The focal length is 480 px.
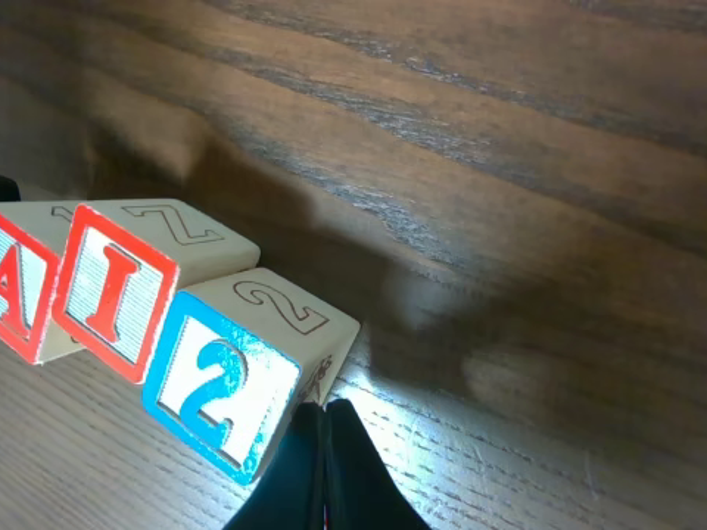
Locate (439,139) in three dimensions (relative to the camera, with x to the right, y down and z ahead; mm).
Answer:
(17, -25, 98)

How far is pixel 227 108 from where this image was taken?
11.4 centimetres

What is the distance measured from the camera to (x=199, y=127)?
0.12m

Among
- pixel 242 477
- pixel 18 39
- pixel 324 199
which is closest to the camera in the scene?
pixel 242 477

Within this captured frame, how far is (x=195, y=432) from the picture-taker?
3.50 inches

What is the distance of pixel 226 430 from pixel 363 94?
7.3cm

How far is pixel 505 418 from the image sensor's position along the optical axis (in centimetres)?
10.1

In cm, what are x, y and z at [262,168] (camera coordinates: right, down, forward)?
(-2.2, -2.3, 11.3)

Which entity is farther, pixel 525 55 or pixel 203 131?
pixel 203 131

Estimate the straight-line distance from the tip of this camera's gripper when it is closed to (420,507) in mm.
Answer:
35

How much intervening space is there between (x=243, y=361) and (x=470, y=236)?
51 mm

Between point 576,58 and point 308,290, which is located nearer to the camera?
point 576,58

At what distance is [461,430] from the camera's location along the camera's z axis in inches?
4.13

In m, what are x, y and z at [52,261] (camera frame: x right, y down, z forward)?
(-0.066, -0.001, 0.100)

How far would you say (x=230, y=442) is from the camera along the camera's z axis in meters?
0.09

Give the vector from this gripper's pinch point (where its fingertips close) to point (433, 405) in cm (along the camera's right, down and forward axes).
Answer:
(2.5, -0.4, 1.2)

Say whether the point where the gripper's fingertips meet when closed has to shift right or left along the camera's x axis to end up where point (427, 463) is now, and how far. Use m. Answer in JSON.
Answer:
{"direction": "right", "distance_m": 0.024}

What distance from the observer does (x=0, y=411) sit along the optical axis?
16.4cm

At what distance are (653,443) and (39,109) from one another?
0.18 meters

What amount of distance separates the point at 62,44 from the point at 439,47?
0.352 feet

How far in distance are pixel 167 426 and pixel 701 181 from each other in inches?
4.16

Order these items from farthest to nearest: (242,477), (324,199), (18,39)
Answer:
1. (18,39)
2. (324,199)
3. (242,477)

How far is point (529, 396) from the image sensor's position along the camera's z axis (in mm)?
99

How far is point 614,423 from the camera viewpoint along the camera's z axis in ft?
0.31

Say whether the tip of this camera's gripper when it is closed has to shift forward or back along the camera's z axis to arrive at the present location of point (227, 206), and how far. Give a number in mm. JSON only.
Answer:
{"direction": "forward", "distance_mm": 23}

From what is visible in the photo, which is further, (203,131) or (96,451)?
(96,451)

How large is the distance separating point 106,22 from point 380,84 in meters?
0.08
